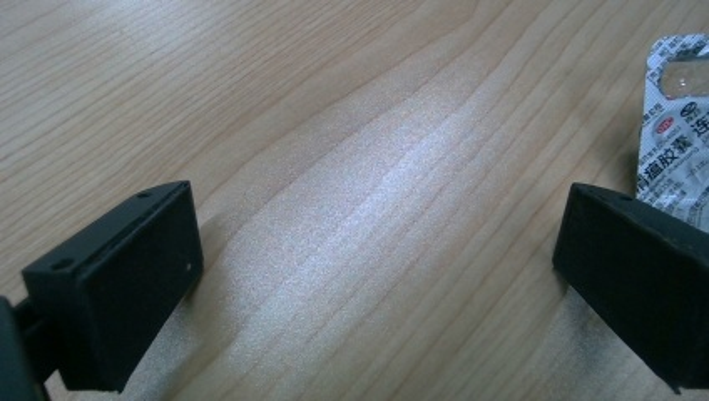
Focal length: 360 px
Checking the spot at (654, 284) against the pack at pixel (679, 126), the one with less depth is the spot at (654, 284).
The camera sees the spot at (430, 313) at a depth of 9.3 centimetres.
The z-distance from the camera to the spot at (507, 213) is 10.3 centimetres.
